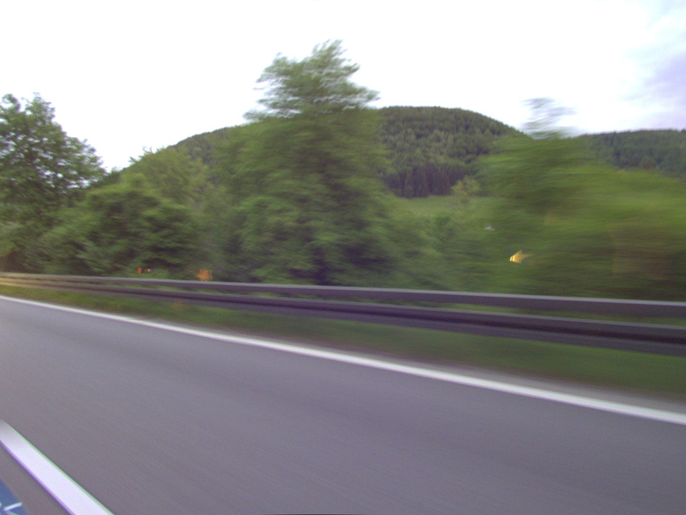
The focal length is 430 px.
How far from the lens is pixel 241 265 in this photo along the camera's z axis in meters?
27.9

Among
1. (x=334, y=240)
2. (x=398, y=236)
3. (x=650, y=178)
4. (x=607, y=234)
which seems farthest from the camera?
(x=398, y=236)

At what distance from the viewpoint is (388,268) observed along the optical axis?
25.9m

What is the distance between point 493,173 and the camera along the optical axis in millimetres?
13435

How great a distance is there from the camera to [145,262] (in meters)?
22.9

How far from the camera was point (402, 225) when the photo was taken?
33316 millimetres

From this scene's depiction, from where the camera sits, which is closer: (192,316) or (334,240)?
(192,316)

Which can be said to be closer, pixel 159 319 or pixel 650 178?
pixel 159 319

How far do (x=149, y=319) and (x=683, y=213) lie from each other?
13.7 metres

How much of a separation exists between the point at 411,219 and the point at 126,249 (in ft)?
66.9

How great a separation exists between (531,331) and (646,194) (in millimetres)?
7577

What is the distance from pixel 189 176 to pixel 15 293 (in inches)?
1894

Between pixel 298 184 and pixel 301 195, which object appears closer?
pixel 298 184

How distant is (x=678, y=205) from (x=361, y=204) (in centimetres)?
1773

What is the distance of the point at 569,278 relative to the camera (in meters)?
10.8

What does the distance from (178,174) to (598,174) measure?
192ft

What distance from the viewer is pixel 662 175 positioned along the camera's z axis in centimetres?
2878

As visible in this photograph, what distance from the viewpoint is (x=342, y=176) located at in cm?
2455

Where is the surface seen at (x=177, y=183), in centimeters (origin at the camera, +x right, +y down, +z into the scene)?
(-2400, -1050, 6065)

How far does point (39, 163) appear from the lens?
123 feet

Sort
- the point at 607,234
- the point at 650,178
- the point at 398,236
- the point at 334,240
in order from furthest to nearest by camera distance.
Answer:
the point at 398,236 > the point at 650,178 > the point at 334,240 > the point at 607,234

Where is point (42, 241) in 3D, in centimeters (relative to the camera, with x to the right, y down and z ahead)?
(-2073, -107, 2829)

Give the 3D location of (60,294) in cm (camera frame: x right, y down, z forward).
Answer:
(-1125, 143, 1640)
